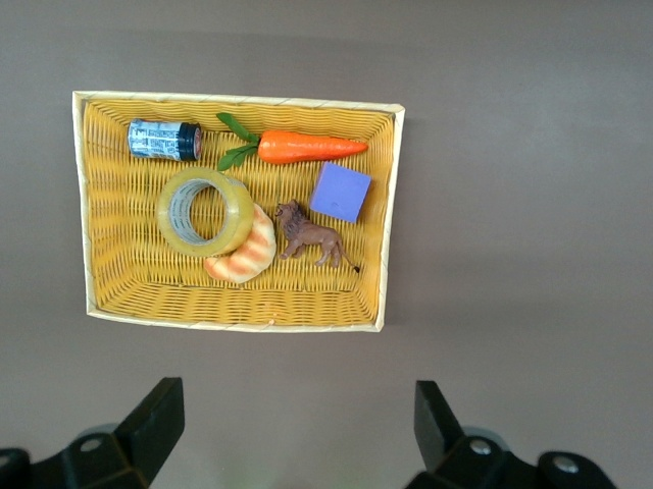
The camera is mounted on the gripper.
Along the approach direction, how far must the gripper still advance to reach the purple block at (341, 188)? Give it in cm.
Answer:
Something like 34 centimeters.
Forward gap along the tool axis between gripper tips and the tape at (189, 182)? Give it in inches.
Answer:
That'd be 13 inches.
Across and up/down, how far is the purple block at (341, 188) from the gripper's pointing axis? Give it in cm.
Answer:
Move 3 centimeters to the right and 9 centimeters up.
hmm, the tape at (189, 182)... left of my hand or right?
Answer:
Looks like left.
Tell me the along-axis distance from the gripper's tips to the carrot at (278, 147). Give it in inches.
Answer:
Around 14 inches to go.
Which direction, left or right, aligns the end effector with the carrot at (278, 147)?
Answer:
Pretty sure it's left.
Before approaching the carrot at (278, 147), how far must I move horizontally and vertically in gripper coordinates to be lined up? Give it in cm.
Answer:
In the gripper's own frame, pointing the fingers straight at the carrot at (278, 147) calls for a shift of 5 centimeters to the left and 15 centimeters up.
